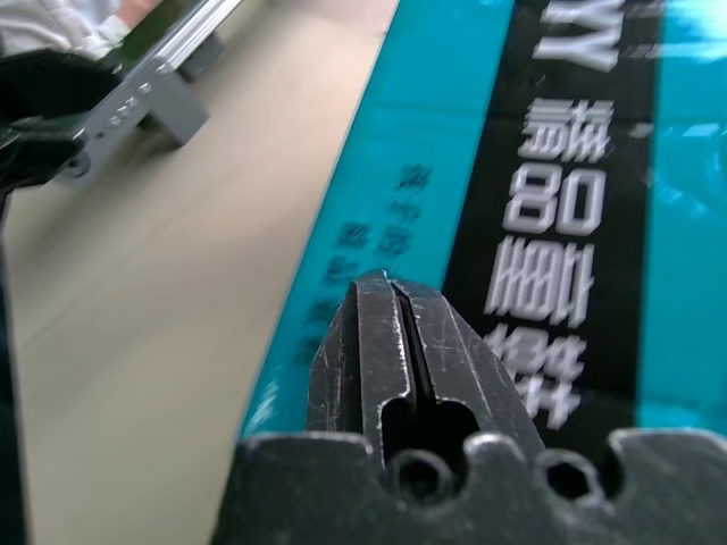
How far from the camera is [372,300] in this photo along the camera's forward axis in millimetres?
80

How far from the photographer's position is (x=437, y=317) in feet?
0.253

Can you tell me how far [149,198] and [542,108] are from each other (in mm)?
314

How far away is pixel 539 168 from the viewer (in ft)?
0.412

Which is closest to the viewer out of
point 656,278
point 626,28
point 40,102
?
point 656,278

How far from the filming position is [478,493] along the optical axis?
0.171 feet

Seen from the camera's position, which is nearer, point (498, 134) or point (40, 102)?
point (498, 134)

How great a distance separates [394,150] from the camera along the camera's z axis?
0.140m

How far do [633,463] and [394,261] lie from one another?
0.076 m

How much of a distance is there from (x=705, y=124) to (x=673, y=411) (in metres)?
0.079

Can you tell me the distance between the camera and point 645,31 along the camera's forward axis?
13.7cm

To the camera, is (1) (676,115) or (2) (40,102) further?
(2) (40,102)

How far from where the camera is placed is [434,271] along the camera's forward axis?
11.9 cm

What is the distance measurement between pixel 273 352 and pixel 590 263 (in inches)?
3.34

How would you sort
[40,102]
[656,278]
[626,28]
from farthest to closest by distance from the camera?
1. [40,102]
2. [626,28]
3. [656,278]

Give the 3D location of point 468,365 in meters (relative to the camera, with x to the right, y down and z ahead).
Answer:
(0.017, 0.015, 0.068)

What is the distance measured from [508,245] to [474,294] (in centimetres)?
1.6

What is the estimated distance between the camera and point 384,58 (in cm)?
15.7

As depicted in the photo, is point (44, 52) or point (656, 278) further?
point (44, 52)

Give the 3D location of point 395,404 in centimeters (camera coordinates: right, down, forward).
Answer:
(0.5, 1.9, 6.2)

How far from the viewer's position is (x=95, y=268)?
1.078 feet

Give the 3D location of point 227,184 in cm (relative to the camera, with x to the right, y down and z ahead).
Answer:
(-9.4, -6.1, 32.0)
